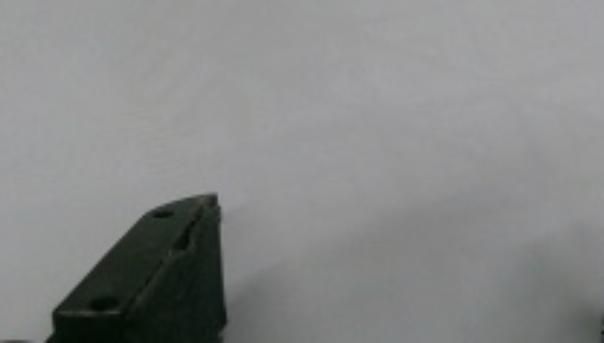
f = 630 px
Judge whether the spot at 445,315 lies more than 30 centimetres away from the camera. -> No.
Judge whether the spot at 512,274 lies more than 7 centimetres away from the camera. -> Yes.
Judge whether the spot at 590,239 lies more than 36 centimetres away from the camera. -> No.
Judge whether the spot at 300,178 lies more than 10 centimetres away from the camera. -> Yes.
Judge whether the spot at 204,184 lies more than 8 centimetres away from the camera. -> Yes.
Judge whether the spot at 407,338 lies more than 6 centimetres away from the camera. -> Yes.
